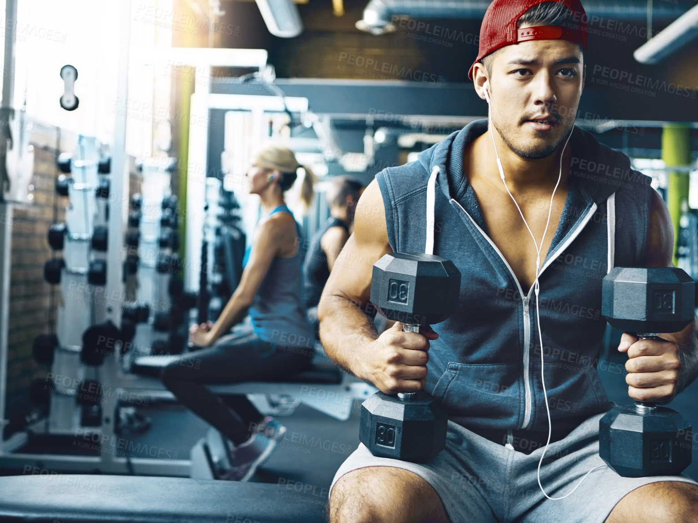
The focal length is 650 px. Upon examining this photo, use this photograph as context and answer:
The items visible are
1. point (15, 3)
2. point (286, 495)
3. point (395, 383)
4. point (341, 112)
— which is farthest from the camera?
point (341, 112)

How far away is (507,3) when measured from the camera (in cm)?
124

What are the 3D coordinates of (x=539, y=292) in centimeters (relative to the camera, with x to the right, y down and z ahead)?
(37, 6, 125)

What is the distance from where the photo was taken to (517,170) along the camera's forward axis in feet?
4.43

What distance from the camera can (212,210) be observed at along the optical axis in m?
4.48

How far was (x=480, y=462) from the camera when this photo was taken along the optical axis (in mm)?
1232

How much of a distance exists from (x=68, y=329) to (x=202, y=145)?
1712 millimetres

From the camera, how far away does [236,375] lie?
2656 millimetres

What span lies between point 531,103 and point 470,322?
429 mm

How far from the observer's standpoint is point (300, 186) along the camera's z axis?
3.90 metres

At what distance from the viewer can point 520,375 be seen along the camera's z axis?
1249mm

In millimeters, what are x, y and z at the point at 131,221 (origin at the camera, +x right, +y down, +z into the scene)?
(-1193, -220, 3568)

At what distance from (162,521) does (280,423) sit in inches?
107

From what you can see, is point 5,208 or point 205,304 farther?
point 205,304

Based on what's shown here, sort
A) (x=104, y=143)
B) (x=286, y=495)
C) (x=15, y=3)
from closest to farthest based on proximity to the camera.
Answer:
(x=286, y=495)
(x=15, y=3)
(x=104, y=143)

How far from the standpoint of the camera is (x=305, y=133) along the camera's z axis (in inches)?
410

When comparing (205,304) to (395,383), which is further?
(205,304)

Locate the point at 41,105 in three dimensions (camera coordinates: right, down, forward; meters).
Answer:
(-1.72, -0.87, 3.62)

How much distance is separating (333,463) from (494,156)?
2193mm

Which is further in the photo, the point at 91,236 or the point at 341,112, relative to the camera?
the point at 341,112

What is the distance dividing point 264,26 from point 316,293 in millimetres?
5170

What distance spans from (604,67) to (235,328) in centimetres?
564

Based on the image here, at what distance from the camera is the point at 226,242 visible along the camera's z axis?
3.60 metres
